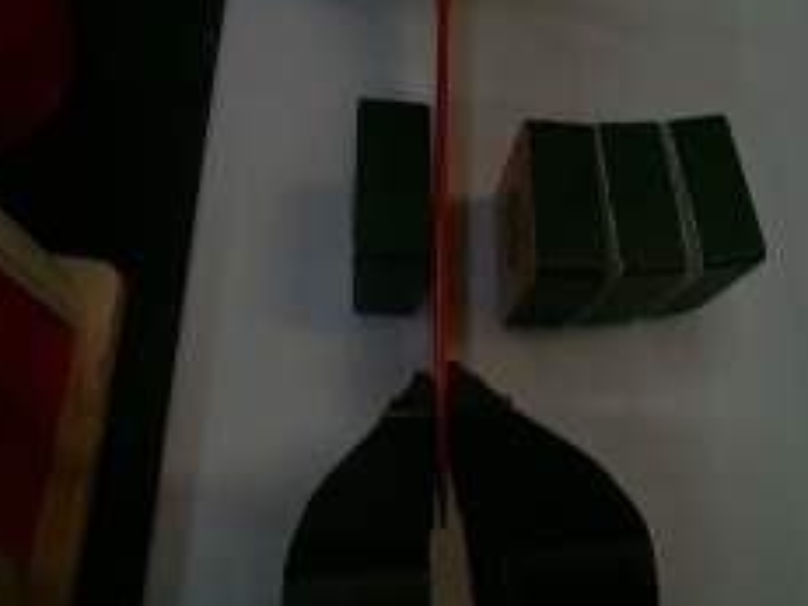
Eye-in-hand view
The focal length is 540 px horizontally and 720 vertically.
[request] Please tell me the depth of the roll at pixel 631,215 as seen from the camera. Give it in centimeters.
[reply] 13.2 cm.
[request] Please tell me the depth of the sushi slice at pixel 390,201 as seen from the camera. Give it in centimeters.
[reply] 13.0 cm.
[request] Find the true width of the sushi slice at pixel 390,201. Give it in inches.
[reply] 0.7 in.
